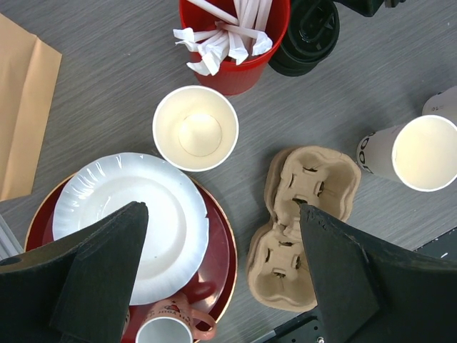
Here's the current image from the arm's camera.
The brown pulp cup carrier at (316, 175) — how far ahead of the fingertips along the approach axis?
A: 31.8 cm B: 16.3 cm

B

The brown pulp cup carrier at (316, 175) left of the gripper?
A: Yes B: No

B

